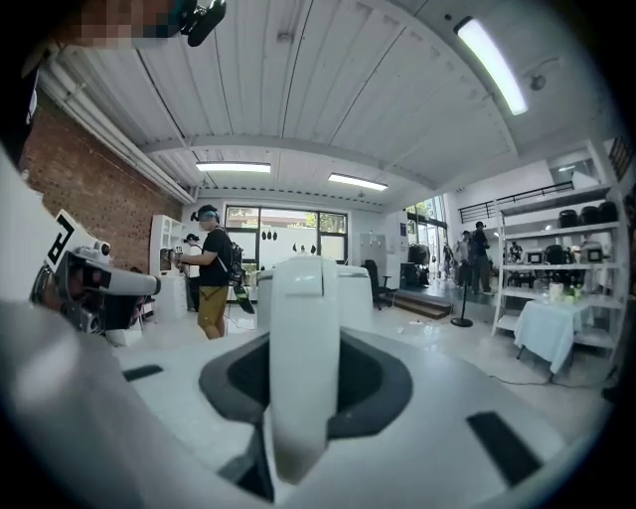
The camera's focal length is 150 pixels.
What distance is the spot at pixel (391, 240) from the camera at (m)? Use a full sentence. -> Along the camera's viewing axis, the spot at pixel (391, 240) is 4.43 metres out.
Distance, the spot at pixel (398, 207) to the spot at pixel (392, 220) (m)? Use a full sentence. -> The distance from the spot at pixel (398, 207) to the spot at pixel (392, 220) is 0.80 metres.
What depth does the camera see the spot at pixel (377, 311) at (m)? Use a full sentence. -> Seen from the camera, the spot at pixel (377, 311) lies at a depth of 2.96 metres.
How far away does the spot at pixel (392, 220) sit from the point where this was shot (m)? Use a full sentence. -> Looking through the camera, the spot at pixel (392, 220) is about 4.53 metres away.
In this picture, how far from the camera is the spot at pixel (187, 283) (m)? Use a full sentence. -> The spot at pixel (187, 283) lies at roughly 2.60 metres from the camera.
